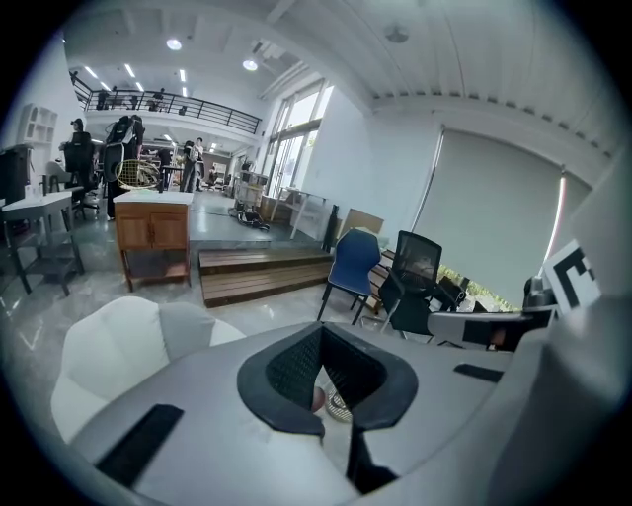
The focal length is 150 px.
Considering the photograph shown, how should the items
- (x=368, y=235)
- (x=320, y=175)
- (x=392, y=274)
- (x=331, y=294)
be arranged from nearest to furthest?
1. (x=392, y=274)
2. (x=368, y=235)
3. (x=331, y=294)
4. (x=320, y=175)

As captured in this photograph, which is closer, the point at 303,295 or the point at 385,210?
the point at 303,295

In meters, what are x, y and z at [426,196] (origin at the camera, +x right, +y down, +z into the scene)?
(1.414, -0.718, 1.669)

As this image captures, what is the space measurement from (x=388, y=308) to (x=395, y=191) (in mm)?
1569

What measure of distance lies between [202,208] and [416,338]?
3.914 m

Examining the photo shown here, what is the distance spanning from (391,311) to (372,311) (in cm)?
76.3

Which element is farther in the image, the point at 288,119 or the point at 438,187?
the point at 288,119

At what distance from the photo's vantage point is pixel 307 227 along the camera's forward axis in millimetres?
2796

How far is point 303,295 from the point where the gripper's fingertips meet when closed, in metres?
1.519

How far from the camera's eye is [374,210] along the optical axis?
203.4 cm

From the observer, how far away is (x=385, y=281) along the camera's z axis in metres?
1.209

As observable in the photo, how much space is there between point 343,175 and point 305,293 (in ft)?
6.649

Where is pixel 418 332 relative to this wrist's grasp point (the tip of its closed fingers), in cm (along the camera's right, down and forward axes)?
(66.0, 50.4, 71.6)

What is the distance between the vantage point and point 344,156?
7.811 feet

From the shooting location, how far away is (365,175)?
2.108m

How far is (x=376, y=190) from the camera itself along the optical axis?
6.574ft

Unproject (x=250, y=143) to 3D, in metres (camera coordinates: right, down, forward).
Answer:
(-2.917, -4.516, 5.204)

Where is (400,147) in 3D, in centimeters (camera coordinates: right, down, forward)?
(113.5, -143.8, 169.7)

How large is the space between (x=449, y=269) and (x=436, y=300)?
1.450 ft

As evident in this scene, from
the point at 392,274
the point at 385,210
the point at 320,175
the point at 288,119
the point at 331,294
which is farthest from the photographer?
the point at 288,119

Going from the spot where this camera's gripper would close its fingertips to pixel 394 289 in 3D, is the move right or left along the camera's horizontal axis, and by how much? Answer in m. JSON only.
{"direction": "right", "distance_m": 0.646}

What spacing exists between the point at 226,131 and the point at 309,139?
13.010 feet

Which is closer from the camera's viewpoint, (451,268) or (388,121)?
(451,268)

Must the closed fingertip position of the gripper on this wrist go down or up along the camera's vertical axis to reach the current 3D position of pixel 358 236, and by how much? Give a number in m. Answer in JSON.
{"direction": "up", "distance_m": 0.186}

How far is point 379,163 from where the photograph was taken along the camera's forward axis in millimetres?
1936

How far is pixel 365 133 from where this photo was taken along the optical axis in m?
2.040

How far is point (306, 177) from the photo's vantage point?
3.090 meters
